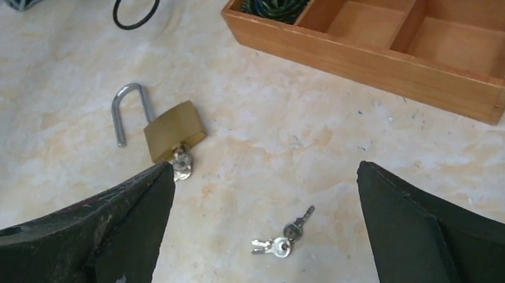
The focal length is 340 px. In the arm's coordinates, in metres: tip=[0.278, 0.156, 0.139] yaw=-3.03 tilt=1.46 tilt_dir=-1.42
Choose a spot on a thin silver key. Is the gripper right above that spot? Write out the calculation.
Thin silver key: at (279, 246)
Where the gripper would land: (323, 239)
Offset right in the image: about -0.035 m
Offset up in the image: about -0.003 m
Image right, in the arm's axes = (cos(yaw), sin(yaw)) = (cos(-3.03), sin(-3.03)) = (-0.994, -0.111)
Image up, in the arm's axes = (-sin(yaw), cos(yaw)) = (0.111, -0.994)
Move = offset right * image right + offset up * image up = -0.035 * (-0.994, -0.111) + (-0.003) * (0.111, -0.994) = (0.034, 0.007) m
Target = tip + move = (0.278, 0.156) + (0.034, 0.007) = (0.312, 0.163) m
Length of the move = sqrt(0.034^2 + 0.007^2) = 0.035 m
Lined up (within 0.02 m)? 0.035 >= 0.02, so no
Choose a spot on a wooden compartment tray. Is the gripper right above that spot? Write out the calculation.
Wooden compartment tray: at (441, 38)
Where the gripper would land: (323, 239)
Offset right in the image: about 0.120 m
Offset up in the image: about 0.161 m
Image right, in the arm's axes = (cos(yaw), sin(yaw)) = (cos(-3.03), sin(-3.03)) = (-0.994, -0.111)
Image up, in the arm's axes = (-sin(yaw), cos(yaw)) = (0.111, -0.994)
Move = offset right * image right + offset up * image up = 0.120 * (-0.994, -0.111) + 0.161 * (0.111, -0.994) = (-0.101, -0.173) m
Target = tip + move = (0.278, 0.156) + (-0.101, -0.173) = (0.177, -0.017) m
Length of the move = sqrt((-0.101)^2 + (-0.173)^2) = 0.200 m
Lined up (within 0.02 m)? 0.200 >= 0.02, so no
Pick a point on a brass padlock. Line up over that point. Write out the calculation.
Brass padlock: at (171, 133)
Where the gripper would land: (323, 239)
Offset right in the image: about -0.135 m
Offset up in the image: about 0.104 m
Image right, in the arm's axes = (cos(yaw), sin(yaw)) = (cos(-3.03), sin(-3.03)) = (-0.994, -0.111)
Image up, in the arm's axes = (-sin(yaw), cos(yaw)) = (0.111, -0.994)
Move = offset right * image right + offset up * image up = -0.135 * (-0.994, -0.111) + 0.104 * (0.111, -0.994) = (0.146, -0.088) m
Target = tip + move = (0.278, 0.156) + (0.146, -0.088) = (0.424, 0.068) m
Length of the move = sqrt(0.146^2 + (-0.088)^2) = 0.170 m
Lined up before the move (within 0.02 m)? 0.170 >= 0.02, so no
